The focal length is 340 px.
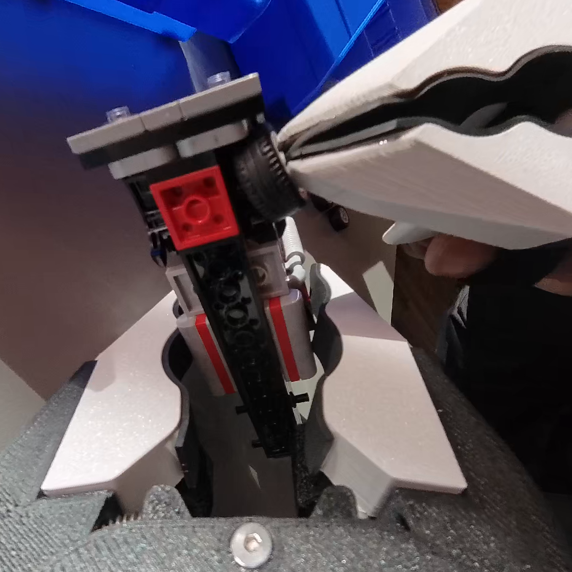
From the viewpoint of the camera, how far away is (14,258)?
104 millimetres

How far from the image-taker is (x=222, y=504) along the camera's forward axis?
0.438ft

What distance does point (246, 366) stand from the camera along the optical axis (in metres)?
0.099

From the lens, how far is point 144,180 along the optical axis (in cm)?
7.7

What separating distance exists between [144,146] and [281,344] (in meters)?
0.063

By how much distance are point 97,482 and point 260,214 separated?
6.5 centimetres

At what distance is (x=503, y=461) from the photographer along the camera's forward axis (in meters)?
0.068

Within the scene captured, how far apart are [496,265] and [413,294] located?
1.076 feet

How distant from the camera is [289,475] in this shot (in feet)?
0.557

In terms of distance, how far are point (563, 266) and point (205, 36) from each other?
246 millimetres

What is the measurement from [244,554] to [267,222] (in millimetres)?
68

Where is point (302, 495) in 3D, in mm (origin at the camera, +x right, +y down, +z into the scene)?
(5, 79, 122)

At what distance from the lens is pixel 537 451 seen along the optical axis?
28.9 cm

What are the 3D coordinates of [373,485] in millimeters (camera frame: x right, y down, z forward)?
(16, 38, 63)

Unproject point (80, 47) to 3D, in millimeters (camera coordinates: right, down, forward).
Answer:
(-94, -107, 155)

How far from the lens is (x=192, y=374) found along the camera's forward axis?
0.473 ft

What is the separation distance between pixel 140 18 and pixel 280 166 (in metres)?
0.169

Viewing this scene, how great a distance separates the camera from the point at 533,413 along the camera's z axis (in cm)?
28.9
